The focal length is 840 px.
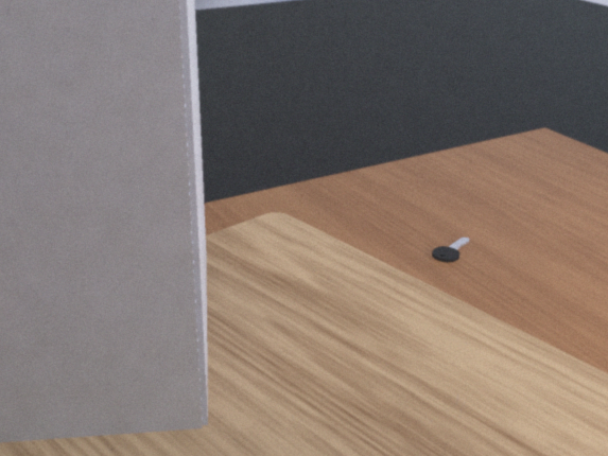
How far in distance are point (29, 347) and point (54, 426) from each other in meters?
0.057

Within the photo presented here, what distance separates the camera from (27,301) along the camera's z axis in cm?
45.8

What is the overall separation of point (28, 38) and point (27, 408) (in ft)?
0.710

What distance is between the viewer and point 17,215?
0.435 m

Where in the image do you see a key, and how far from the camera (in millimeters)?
(449,251), 711 millimeters

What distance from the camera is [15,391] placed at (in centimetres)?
48.3

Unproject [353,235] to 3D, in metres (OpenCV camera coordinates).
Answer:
(0.044, 0.007, 0.743)

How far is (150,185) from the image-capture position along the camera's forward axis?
0.436 metres

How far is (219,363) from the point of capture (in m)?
0.569

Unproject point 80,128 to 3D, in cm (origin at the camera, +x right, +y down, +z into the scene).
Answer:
(-11.1, -4.9, 41.8)

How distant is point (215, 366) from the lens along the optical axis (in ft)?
1.858

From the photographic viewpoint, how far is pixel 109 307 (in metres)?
0.465

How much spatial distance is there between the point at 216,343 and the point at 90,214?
0.597ft

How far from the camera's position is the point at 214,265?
0.691m
